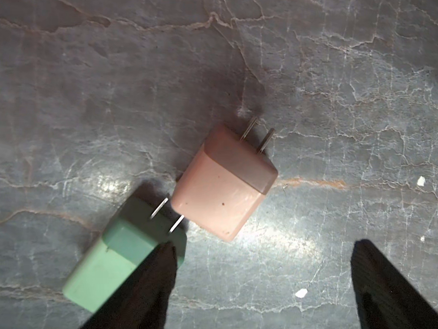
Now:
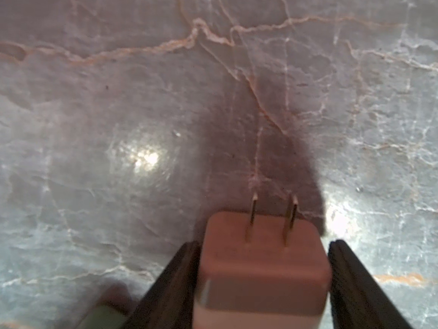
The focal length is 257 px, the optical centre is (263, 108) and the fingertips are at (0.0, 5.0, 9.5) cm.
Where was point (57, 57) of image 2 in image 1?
[129, 27]
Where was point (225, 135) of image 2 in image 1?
[224, 81]
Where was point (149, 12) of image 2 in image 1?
[185, 6]
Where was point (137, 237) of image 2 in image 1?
[164, 147]
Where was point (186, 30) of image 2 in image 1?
[206, 17]
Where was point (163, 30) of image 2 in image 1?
[193, 16]
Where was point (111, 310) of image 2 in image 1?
[140, 200]
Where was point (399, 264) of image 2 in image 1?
[329, 173]
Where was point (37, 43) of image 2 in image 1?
[118, 17]
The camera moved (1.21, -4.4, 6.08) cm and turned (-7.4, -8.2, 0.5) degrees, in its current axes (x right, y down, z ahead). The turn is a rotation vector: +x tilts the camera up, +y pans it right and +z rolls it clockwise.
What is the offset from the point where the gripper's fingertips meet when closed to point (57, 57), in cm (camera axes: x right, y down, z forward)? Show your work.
Match in image 1: (129, 27)
Lens distortion: small
Without the rotation = (129, 27) rotated by (7.4, 8.2, -0.5) degrees = (167, -4)
Parallax in x = 167 - 57 = 110 px
Pixels from centre = 167 - 263 = -96 px
Depth = (focal length * move right - pixels from centre * move ahead) / parallax = (257 * 1.21 - (-96) * 6.08) / 110 = (310.97 - (-583.68)) / 110 = 894.65 / 110 = 8.1 cm
Right of the camera = (x - centre x) * depth / focal length = (57 - 263) * 8.1 / 257 = -6.5 cm
Down from the camera = (y - centre y) * depth / focal length = (57 - 108) * 8.1 / 257 = -1.6 cm
Offset = (right, down, depth) - fingertips = (-6.5, -1.6, 8.1) - (0.0, 5.0, 9.5) = (-6.5, -6.6, -1.4) cm
Would the fingertips close on that exact spot? no
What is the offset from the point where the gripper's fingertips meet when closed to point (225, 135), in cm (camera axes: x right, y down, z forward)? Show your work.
Match in image 1: (224, 81)
Lens distortion: small
Without the rotation = (224, 81) rotated by (7.4, 8.2, -0.5) degrees = (260, 47)
Parallax in y = 47 - 135 = -88 px
Pixels from centre = 47 - 108 = -61 px
Depth = (focal length * move down - pixels from centre * move ahead) / parallax = (257 * (-4.4) - (-61) * 6.08) / (-88) = (-1130.8 - (-370.88)) / (-88) = -759.92 / (-88) = 8.6 cm
Right of the camera = (x - centre x) * depth / focal length = (225 - 263) * 8.6 / 257 = -1.3 cm
Down from the camera = (y - centre y) * depth / focal length = (135 - 108) * 8.6 / 257 = 0.9 cm
Offset = (right, down, depth) - fingertips = (-1.3, 0.9, 8.6) - (0.0, 5.0, 9.5) = (-1.3, -4.1, -0.9) cm
Would the fingertips close on that exact spot? no
